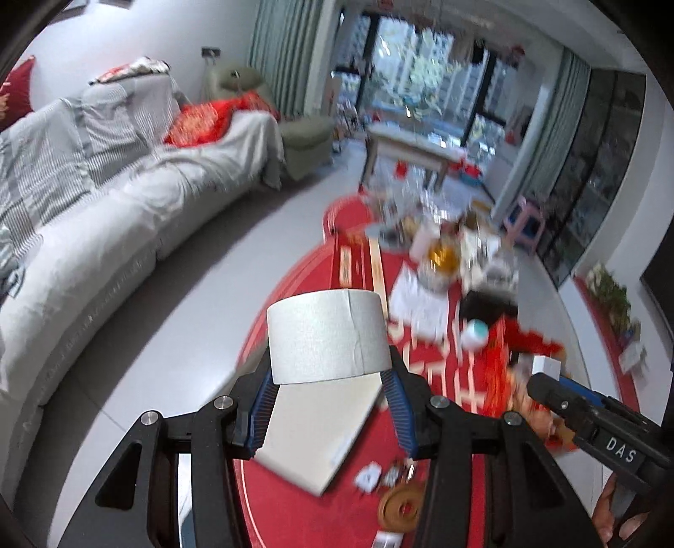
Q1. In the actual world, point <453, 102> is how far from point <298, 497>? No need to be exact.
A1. 4.43m

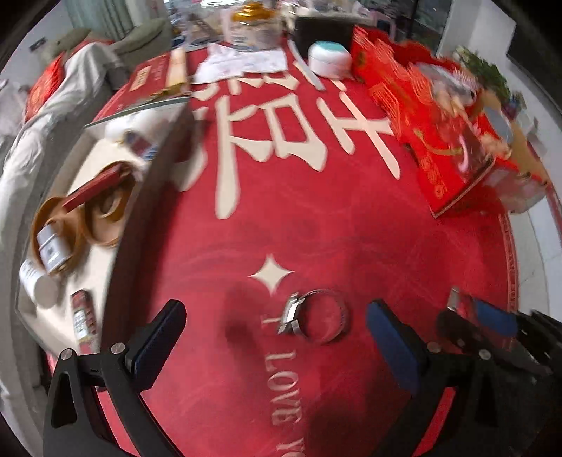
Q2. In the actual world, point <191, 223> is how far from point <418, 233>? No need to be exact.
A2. 0.19m

